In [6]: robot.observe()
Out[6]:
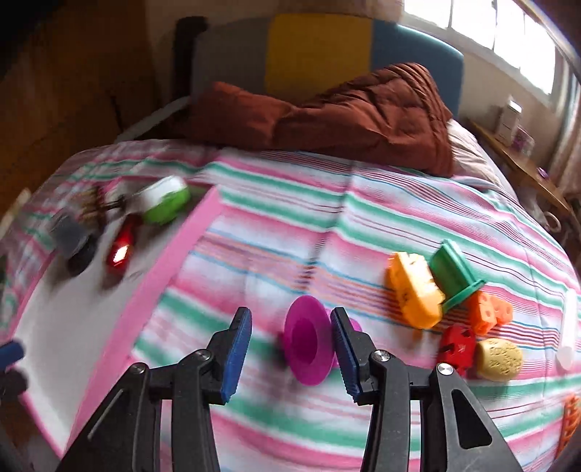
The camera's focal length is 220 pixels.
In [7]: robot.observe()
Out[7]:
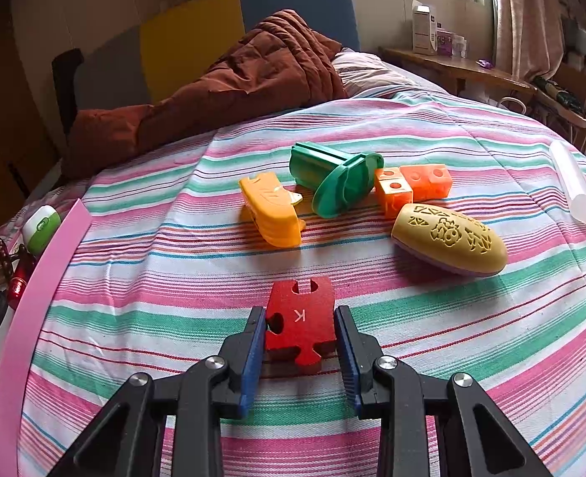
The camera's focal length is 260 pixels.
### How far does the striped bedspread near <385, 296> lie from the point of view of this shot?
0.130 m.

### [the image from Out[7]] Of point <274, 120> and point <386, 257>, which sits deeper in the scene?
Point <274, 120>.

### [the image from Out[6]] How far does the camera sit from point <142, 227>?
0.214 m.

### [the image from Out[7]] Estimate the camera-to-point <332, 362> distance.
0.109 m.

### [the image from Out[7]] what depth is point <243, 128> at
0.302 m.

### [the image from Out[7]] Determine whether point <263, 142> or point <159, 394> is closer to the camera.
Point <159, 394>.

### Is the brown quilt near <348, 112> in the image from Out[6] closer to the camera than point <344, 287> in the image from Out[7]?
No.

